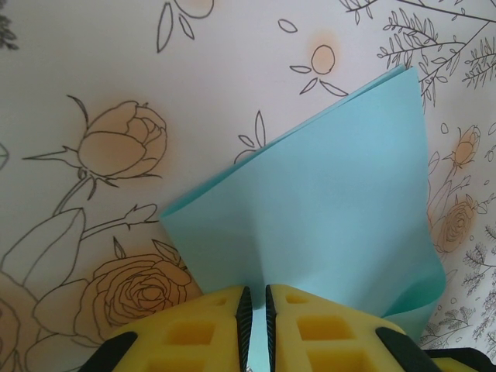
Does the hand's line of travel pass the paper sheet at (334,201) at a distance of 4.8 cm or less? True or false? True.
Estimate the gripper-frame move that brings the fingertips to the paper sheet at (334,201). 2.6 cm right, 2.3 cm up, 1.9 cm forward.
